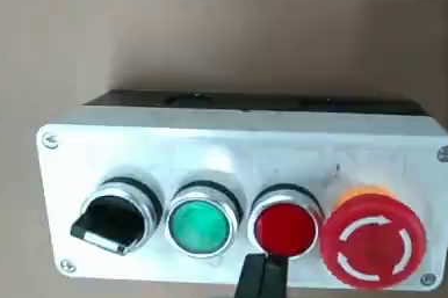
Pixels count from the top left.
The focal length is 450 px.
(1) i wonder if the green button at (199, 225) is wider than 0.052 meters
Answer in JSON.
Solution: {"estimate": false}
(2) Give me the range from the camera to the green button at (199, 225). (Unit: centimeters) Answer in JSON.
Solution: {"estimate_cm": 17.5}
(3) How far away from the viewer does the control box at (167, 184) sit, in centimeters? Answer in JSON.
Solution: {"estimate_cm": 18.2}
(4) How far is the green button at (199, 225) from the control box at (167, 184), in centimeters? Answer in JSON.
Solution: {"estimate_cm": 2.2}
